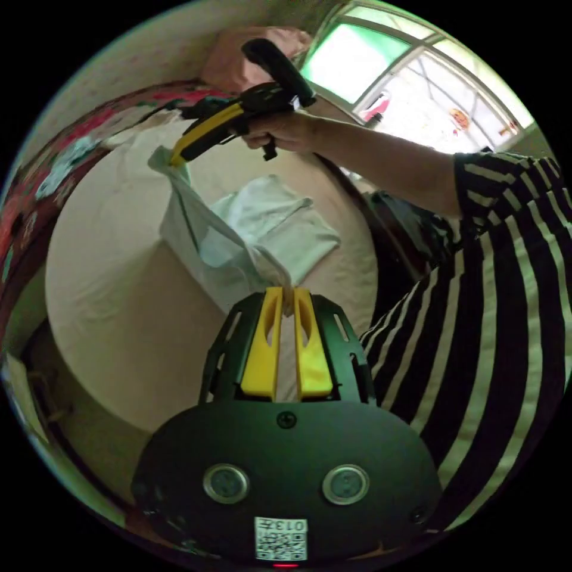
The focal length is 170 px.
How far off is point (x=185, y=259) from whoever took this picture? 0.22 meters
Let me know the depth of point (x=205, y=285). 0.22 meters
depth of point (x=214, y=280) 0.22 meters
